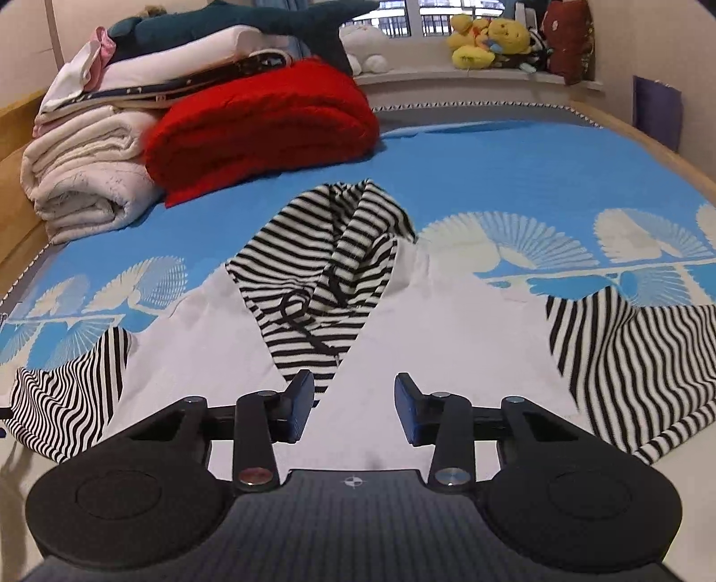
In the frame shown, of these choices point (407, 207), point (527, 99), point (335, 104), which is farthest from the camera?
point (527, 99)

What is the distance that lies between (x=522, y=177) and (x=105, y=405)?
2.621 ft

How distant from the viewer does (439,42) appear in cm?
121.6

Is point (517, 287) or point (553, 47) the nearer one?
point (517, 287)

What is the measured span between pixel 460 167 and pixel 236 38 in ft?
2.044

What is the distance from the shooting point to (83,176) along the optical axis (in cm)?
65.9

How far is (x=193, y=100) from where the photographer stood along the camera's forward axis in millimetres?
641

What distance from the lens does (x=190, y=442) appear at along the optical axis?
0.067 m

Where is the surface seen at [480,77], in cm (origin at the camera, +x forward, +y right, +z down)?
(96.8, 46.0, -83.2)

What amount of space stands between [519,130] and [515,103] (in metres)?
0.380

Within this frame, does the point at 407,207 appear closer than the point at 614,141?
Yes

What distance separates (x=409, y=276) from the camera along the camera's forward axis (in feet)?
1.315

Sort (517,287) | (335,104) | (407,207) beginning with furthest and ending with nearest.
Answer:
(335,104)
(407,207)
(517,287)

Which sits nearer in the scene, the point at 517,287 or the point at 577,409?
the point at 577,409

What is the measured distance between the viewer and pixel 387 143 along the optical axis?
0.807 meters

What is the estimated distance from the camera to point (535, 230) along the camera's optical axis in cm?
44.6

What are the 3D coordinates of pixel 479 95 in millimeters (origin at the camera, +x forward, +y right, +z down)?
(1015, 461, -775)

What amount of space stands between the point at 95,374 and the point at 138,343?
0.088 m

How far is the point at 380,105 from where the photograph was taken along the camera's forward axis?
3.517ft

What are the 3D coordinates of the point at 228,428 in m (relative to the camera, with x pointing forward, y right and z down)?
(0.084, -0.035, 0.035)

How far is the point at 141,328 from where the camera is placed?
0.435m

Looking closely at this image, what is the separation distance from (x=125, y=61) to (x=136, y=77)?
12.7 centimetres

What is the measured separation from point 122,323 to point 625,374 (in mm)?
692
